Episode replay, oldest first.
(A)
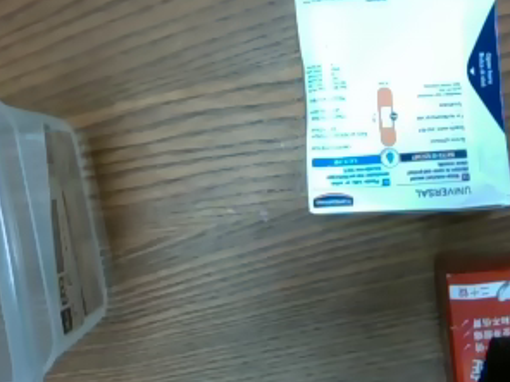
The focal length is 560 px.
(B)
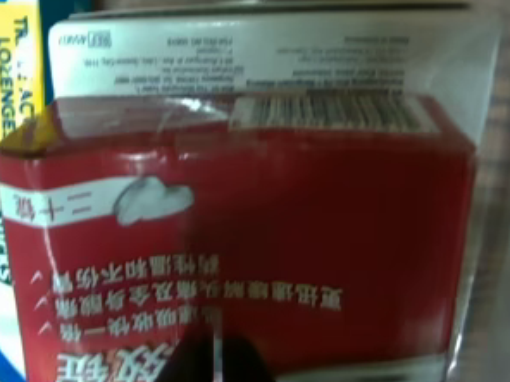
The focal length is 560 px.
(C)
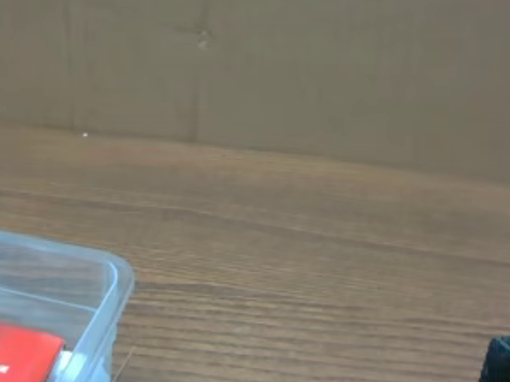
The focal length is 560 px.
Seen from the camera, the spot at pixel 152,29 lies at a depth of 592 mm.
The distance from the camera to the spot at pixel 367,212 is 540 mm.
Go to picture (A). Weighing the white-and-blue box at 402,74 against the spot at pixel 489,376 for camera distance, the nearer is the spot at pixel 489,376.
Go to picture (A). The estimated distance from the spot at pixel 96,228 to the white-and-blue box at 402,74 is 169 mm.
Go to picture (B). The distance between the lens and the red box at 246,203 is 82 mm.
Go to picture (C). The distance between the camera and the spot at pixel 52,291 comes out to 282 mm.
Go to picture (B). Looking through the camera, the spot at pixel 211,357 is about 87 mm away.
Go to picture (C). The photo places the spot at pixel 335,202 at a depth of 555 mm.
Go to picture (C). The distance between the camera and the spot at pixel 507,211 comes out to 570 mm.
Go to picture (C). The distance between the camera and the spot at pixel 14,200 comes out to 496 mm.
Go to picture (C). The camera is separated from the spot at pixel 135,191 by 534 mm.
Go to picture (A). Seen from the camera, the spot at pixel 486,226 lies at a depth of 266 mm.
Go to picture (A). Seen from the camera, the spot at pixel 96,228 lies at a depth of 289 mm.
